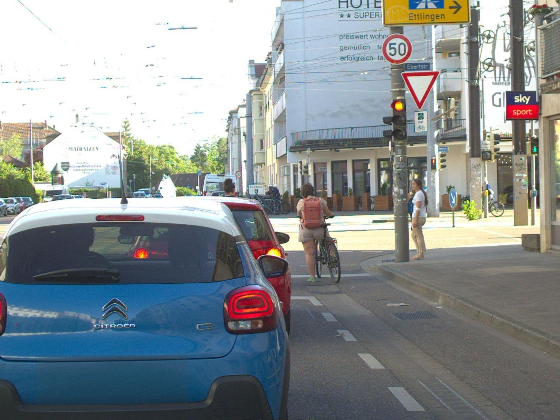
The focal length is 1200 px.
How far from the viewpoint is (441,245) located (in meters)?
30.0

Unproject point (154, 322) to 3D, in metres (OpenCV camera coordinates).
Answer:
(-0.59, 0.52, 5.63)

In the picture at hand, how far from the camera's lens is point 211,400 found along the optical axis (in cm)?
556

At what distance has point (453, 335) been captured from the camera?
41.2 ft

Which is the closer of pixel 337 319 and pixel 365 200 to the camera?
pixel 337 319

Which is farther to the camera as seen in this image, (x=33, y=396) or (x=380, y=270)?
(x=380, y=270)

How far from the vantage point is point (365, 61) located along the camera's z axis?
73949 millimetres

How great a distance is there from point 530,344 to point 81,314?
6.95m

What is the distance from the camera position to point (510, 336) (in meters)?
12.4

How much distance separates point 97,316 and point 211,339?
55 centimetres

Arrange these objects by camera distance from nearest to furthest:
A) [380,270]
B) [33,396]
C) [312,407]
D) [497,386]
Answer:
[33,396]
[312,407]
[497,386]
[380,270]

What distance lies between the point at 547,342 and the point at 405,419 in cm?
341

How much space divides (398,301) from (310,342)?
15.3 feet

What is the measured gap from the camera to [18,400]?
18.3 ft

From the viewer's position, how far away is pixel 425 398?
9013 mm

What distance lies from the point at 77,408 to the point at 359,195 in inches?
2465

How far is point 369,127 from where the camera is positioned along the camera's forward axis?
74072 millimetres

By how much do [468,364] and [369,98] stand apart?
64215mm

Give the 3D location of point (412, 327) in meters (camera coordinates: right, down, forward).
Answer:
(1.48, 1.31, 13.45)

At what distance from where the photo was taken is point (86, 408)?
552 centimetres

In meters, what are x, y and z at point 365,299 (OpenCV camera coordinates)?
(1.23, 1.28, 17.21)

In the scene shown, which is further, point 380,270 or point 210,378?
point 380,270

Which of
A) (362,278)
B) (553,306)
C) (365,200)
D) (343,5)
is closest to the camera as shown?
(553,306)
